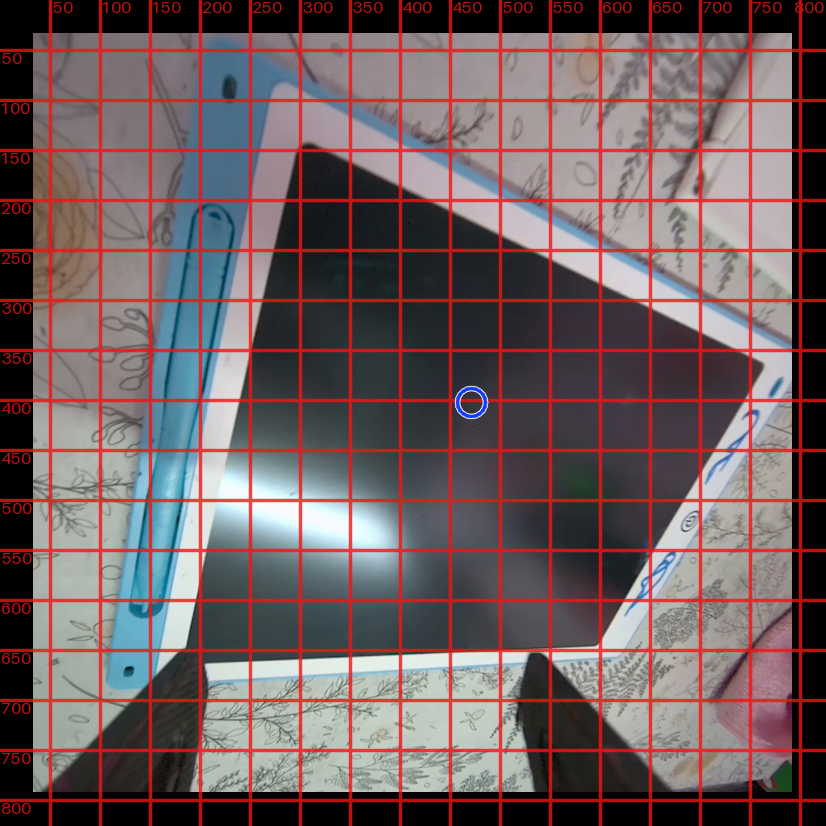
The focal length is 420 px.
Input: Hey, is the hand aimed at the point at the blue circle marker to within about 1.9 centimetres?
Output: Nope.
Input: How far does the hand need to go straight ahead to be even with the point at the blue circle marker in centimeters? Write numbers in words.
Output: Eight centimetres.
